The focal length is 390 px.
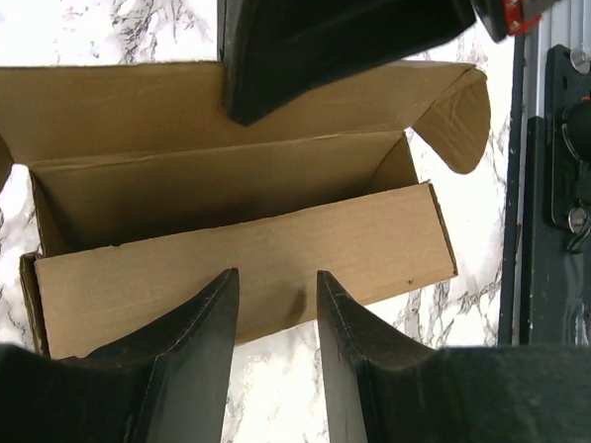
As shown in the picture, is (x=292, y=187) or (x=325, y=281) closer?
(x=325, y=281)

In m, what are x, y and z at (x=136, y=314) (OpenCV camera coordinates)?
(-0.057, 0.033, 0.136)

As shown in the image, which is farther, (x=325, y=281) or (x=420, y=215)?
(x=420, y=215)

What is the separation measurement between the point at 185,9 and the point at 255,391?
25.9 cm

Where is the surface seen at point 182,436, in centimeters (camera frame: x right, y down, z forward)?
(-2.2, 4.2, 7.5)

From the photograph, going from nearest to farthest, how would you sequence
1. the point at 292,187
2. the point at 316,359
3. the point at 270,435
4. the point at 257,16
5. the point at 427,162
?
the point at 257,16 → the point at 292,187 → the point at 270,435 → the point at 316,359 → the point at 427,162

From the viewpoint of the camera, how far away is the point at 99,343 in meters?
0.13

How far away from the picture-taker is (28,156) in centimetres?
12.9

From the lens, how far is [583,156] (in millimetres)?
372

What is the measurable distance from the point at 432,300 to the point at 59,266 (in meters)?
0.26

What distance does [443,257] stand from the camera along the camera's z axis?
7.42 inches

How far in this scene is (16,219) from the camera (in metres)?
0.21

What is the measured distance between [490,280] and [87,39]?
1.137 ft

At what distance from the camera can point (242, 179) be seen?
181 millimetres

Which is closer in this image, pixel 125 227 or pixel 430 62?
pixel 430 62

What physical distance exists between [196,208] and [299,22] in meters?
0.11

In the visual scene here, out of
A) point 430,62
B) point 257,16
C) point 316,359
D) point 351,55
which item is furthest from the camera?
point 316,359

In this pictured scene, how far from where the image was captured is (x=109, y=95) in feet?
0.38

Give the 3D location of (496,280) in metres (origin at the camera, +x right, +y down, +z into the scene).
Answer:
(0.171, 0.050, 0.328)

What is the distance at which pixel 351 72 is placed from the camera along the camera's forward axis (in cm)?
12.1

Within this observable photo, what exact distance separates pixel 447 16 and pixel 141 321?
0.443 ft

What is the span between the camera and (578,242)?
0.36 metres

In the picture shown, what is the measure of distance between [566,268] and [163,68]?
396mm
